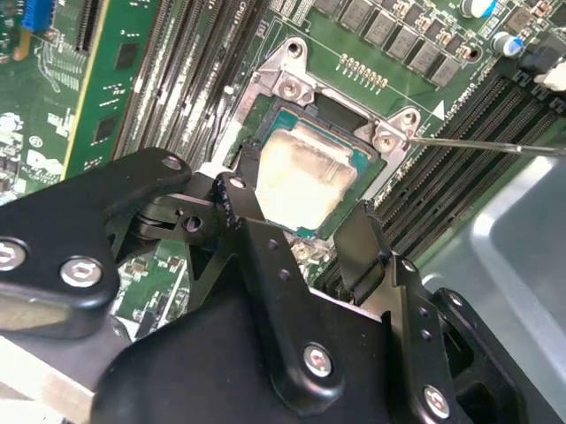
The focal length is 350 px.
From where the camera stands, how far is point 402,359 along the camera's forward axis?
7.4cm

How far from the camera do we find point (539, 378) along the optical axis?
12.4 centimetres

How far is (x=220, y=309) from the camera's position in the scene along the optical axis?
7.0cm

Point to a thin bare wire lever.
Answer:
(482, 147)

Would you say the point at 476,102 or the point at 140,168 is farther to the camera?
the point at 476,102

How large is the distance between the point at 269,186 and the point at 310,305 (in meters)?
0.090

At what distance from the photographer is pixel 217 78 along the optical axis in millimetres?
137

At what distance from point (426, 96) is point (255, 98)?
7.0cm

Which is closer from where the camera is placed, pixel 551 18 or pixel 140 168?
pixel 140 168

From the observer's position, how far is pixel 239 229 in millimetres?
91

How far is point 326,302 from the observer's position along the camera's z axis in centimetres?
8.8

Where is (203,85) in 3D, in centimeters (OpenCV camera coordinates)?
(-3.1, -5.0, 13.9)

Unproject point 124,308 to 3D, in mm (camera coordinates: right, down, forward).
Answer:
(-97, 61, 216)

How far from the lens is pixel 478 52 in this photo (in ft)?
0.436

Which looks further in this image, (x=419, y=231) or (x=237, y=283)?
(x=419, y=231)

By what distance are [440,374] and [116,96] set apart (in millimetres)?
133

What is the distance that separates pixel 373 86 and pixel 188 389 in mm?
127

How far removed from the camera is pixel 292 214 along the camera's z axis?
166mm
